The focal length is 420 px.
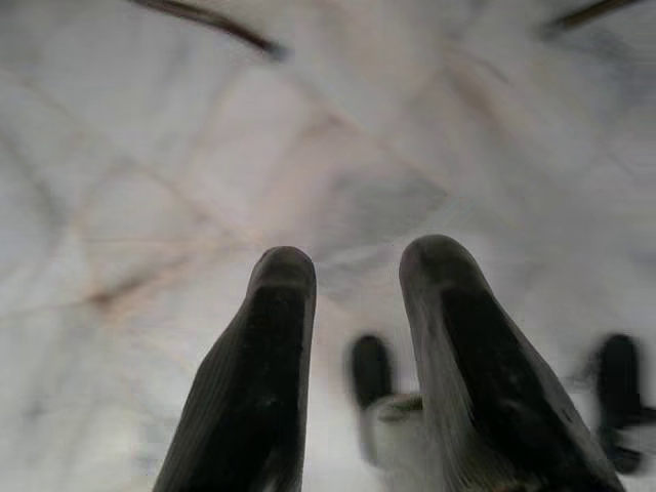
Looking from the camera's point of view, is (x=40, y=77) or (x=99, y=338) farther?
(x=40, y=77)

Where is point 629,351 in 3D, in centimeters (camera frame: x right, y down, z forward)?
(43.6, 15.2, 60.2)

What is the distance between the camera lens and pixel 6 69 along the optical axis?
799 mm

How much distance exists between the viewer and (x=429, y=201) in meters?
0.642

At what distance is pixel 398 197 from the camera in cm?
64.4

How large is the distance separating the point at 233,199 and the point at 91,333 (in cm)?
31.6

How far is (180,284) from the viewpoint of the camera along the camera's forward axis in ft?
2.157

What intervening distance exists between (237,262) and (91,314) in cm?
25.8

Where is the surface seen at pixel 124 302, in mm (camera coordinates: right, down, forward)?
(-334, 90, 667)

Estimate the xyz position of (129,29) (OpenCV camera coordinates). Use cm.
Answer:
(-38.7, -41.9, 78.9)

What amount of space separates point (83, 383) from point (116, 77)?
556 mm

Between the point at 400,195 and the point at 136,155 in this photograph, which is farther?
the point at 136,155

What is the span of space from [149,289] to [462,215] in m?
0.509

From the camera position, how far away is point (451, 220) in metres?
0.638

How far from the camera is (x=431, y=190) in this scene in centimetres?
64.6

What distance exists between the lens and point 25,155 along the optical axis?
77.9cm

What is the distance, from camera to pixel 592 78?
74.6cm

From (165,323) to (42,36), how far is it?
0.627 metres

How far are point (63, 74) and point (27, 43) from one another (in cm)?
9.8

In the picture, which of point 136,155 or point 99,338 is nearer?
point 99,338

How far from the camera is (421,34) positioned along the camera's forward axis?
29.19 inches
